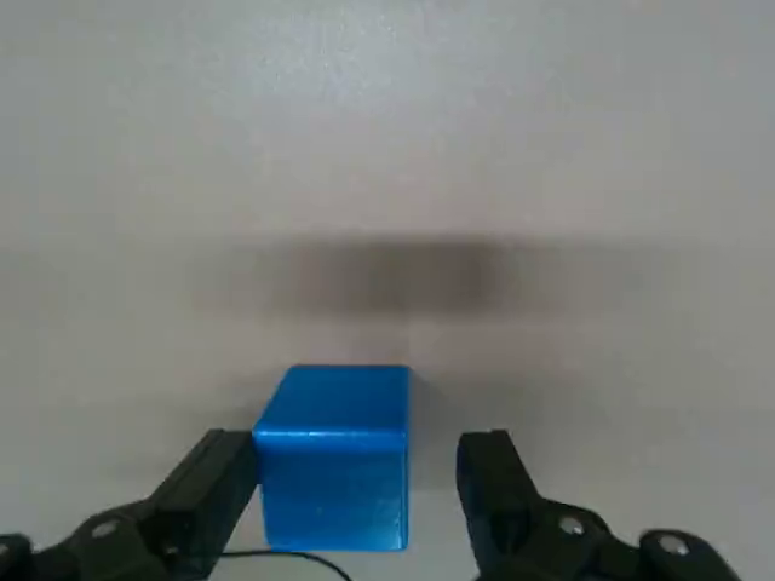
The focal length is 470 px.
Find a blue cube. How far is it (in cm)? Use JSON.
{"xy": [332, 430], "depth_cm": 14.7}
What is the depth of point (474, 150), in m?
0.166
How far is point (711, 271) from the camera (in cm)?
17.5
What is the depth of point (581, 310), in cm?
18.1
